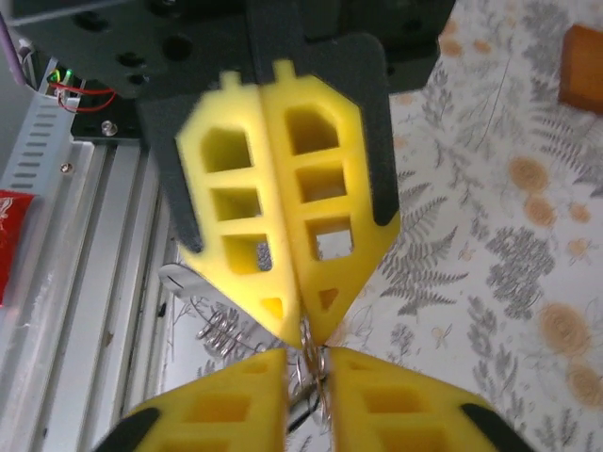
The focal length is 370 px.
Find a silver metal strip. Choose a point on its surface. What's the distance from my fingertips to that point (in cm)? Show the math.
Where the fingertips would meet: pixel (308, 365), depth: about 9.3 cm
Silver metal strip: pixel (76, 376), depth: about 25.2 cm
Forward = object depth - fingertip depth = 25.2 - 9.3 = 15.9 cm
Right of the fingertips: about -15.9 cm
Down from the fingertips: about 6.9 cm
Straight-line distance = sqrt(forward^2 + right^2 + down^2) = sqrt(15.9^2 + (-15.9)^2 + 6.9^2) = 23.5 cm
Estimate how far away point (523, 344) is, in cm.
28.3
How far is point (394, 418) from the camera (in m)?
0.060
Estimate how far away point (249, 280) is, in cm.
8.5
